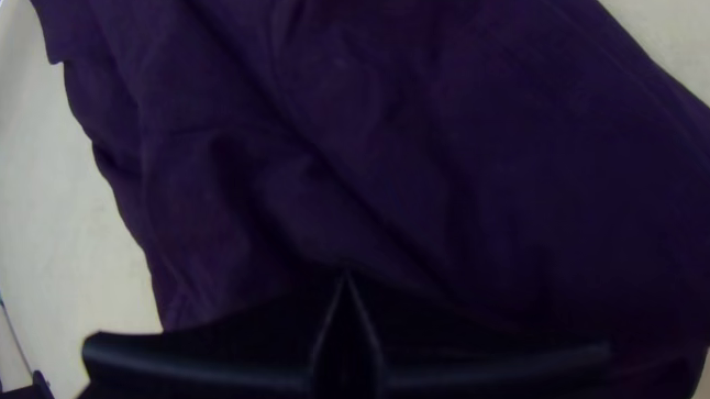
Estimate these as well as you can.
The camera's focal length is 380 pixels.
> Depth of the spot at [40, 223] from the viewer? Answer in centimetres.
About 23.5 cm
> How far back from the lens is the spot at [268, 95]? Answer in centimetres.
About 12.8 cm
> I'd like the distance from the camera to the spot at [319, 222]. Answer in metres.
About 0.117 m
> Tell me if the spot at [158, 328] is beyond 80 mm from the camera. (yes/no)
Yes
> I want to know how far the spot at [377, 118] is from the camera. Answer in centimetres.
About 11.2 cm
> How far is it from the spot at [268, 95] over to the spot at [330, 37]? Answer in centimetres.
About 3.0 cm
